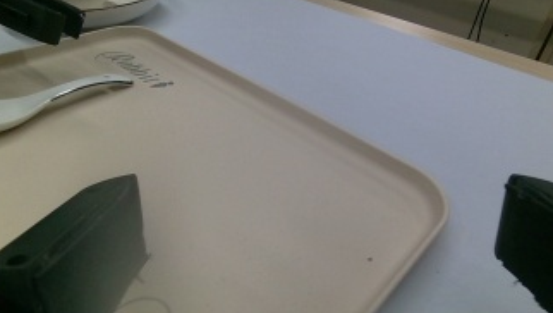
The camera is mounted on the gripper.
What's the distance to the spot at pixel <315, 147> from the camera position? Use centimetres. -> 26.4 cm.
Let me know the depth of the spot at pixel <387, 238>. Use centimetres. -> 20.2 cm.
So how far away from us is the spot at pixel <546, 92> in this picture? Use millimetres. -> 340 mm.
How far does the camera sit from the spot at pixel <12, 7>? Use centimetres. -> 25.2 cm.
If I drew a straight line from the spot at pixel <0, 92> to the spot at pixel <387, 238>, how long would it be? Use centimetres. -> 32.2 cm.
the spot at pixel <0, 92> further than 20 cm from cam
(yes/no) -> Yes.
